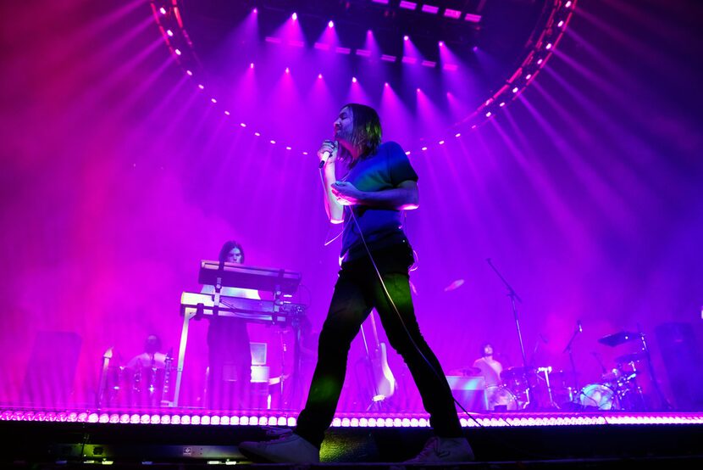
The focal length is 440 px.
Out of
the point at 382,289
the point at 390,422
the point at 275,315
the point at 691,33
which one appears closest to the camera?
the point at 382,289

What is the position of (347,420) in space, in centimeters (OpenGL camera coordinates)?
(-3, -132, -315)

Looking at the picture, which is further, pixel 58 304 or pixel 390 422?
pixel 58 304

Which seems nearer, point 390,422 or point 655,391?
point 390,422

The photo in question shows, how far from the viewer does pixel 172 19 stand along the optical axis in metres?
7.91

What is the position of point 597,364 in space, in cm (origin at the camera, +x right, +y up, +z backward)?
(587, -308, -1054)

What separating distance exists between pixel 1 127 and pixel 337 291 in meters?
7.52

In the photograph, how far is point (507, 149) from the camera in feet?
35.3

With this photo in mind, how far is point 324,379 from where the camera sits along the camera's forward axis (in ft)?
6.84

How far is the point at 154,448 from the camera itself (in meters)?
2.33

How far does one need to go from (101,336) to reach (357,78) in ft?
25.2

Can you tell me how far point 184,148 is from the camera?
1020 cm

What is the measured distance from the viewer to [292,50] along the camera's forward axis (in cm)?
920

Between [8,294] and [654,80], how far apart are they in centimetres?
1232

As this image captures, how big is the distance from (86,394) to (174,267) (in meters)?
3.02

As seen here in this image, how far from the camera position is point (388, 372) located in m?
6.07

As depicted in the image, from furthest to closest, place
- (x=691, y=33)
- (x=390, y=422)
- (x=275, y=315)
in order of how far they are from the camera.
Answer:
(x=691, y=33), (x=275, y=315), (x=390, y=422)

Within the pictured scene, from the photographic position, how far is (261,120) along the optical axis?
10312 millimetres

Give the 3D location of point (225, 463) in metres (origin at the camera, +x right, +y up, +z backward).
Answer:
(-0.69, -1.25, -2.42)

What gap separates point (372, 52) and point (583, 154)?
207 inches

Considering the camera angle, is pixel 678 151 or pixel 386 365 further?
pixel 678 151

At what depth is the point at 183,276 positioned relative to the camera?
33.2 feet

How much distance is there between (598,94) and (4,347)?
1197 centimetres
